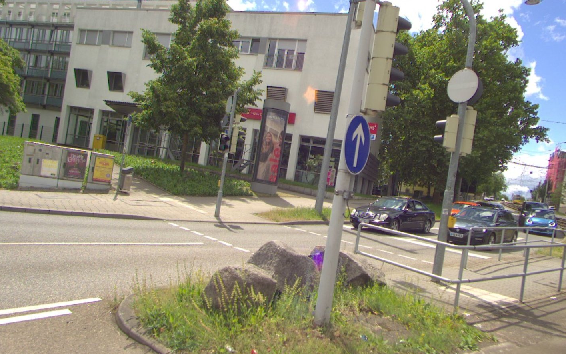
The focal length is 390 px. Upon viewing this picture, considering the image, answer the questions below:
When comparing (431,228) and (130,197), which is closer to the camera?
(130,197)

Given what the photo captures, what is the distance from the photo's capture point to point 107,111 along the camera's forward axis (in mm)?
35559

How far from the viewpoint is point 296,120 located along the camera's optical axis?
2881 cm

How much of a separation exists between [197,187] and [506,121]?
22874mm

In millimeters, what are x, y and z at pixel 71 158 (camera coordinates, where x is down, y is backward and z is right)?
(-621, -14493, -7571)

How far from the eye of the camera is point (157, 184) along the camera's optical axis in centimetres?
1819

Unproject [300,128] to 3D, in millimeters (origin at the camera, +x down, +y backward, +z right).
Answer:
(-3362, -28691, 1292)

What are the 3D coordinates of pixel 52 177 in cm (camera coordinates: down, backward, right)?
(2, -1425, -809)

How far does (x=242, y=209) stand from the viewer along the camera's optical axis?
15.8 metres

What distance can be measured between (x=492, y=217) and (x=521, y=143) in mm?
17263

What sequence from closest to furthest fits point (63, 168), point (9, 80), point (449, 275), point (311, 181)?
point (449, 275)
point (63, 168)
point (311, 181)
point (9, 80)

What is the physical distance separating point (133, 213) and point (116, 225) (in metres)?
1.68

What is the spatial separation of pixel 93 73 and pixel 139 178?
21.4m

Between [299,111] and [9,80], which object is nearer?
[299,111]

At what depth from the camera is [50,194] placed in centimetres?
1314

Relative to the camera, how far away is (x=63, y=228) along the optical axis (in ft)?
28.3

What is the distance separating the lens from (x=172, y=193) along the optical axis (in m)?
16.7

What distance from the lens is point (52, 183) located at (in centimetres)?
1426

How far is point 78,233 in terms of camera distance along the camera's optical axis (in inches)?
325

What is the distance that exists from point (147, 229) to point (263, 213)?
6092 millimetres

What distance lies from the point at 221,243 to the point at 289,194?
13039mm

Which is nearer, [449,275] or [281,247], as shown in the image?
[449,275]

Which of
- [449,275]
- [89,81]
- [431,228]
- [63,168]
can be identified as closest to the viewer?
[449,275]
